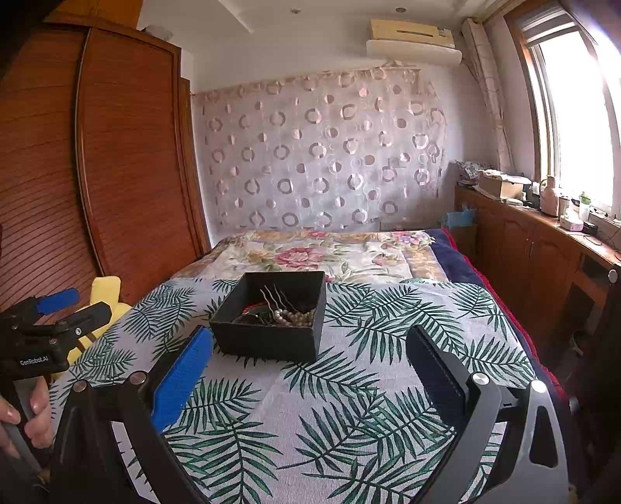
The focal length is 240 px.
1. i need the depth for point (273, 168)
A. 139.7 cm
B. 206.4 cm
B. 206.4 cm
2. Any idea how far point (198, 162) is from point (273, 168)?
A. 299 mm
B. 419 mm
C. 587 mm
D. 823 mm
D. 823 mm
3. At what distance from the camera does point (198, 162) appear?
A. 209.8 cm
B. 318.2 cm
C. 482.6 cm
A. 209.8 cm
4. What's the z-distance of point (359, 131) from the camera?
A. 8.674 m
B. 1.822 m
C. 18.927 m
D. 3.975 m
B. 1.822 m
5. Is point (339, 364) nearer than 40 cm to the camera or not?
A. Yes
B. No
A. Yes
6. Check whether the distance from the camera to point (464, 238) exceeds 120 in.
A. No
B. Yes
A. No
